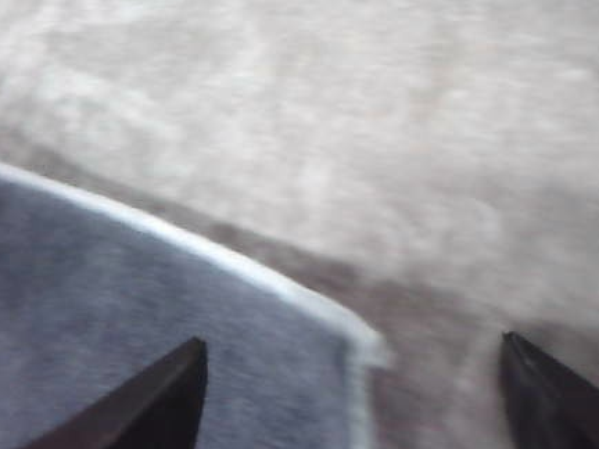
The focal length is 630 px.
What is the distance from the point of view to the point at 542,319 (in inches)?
4.79

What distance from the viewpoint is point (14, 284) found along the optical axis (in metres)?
0.241

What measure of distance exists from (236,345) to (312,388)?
0.090ft

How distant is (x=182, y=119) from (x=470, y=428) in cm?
13.1

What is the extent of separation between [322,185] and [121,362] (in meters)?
0.086

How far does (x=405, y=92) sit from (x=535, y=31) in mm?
34

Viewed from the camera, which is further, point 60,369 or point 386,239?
point 60,369

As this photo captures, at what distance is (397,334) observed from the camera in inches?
5.57

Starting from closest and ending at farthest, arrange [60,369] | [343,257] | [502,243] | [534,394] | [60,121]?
[534,394] < [502,243] < [343,257] < [60,369] < [60,121]

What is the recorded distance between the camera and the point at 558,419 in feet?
0.311

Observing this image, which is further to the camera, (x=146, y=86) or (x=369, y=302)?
(x=146, y=86)

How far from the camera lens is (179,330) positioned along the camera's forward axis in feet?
0.601

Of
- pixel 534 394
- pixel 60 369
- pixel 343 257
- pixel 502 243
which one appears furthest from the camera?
pixel 60 369

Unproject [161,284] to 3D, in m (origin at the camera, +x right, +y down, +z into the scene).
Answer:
(-0.041, 0.018, 0.193)

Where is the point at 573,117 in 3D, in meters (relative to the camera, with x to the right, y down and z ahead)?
(0.057, -0.022, 0.125)

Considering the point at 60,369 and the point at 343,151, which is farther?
the point at 60,369

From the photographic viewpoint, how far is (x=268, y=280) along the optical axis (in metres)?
0.161

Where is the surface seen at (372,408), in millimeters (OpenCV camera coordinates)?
(16, 41, 142)

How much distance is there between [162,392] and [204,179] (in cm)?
10.0

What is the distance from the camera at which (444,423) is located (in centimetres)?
13.0

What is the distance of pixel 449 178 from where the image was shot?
0.140m

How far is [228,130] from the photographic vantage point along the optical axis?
0.191 m

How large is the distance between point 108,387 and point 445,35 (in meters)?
0.143
